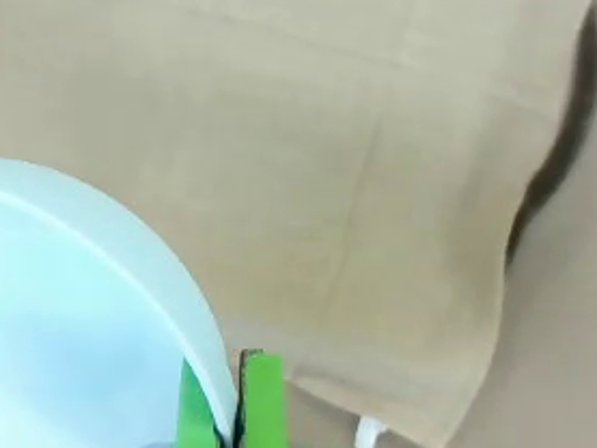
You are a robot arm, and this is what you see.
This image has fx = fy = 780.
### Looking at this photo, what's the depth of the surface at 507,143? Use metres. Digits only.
0.376

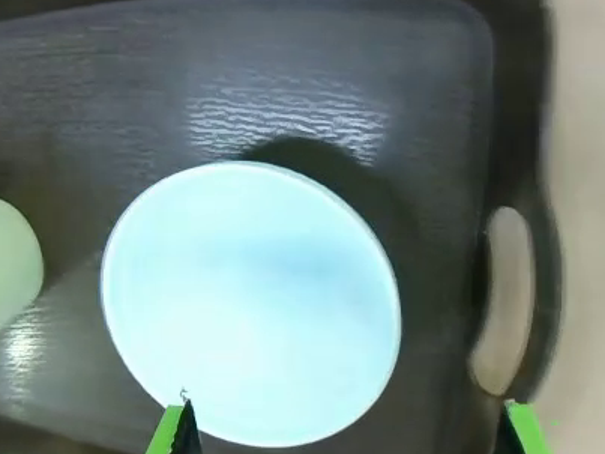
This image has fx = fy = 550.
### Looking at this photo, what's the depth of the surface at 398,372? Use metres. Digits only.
0.247

